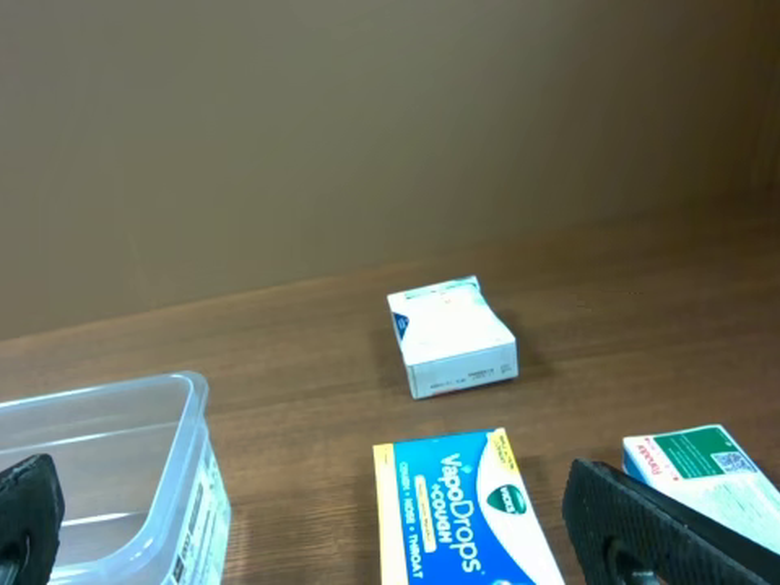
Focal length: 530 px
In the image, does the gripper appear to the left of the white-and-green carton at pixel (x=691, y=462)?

Yep.

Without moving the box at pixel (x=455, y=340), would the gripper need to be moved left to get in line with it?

Nope.

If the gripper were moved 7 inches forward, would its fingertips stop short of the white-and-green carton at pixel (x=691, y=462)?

Nope.

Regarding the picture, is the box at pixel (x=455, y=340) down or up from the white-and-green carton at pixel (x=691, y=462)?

Up.

